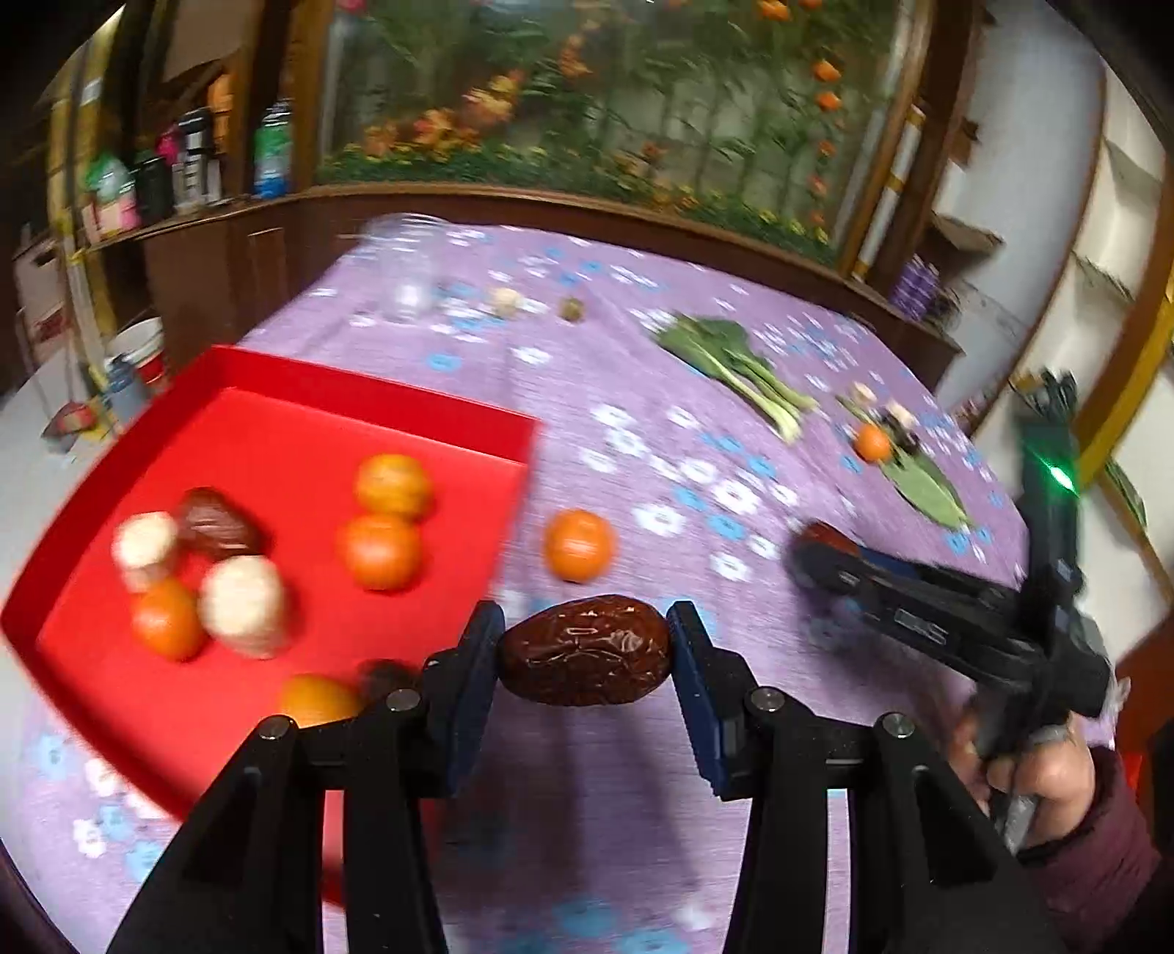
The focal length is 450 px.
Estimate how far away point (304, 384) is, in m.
0.231
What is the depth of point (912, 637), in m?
0.134
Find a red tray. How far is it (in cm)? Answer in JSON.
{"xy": [382, 415], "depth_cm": 24.3}
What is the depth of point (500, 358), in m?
0.329
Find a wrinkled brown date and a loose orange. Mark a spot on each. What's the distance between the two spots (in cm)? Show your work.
Wrinkled brown date: at (585, 652), depth ≈ 10.1 cm
Loose orange: at (578, 544), depth ≈ 19.8 cm
Gap across the image ≈ 1.5 cm
Depth gap = 19.8 - 10.1 = 9.7 cm
Total distance = sqrt(gap across the image^2 + depth gap^2) = sqrt(1.5^2 + 9.7^2) = 9.8 cm
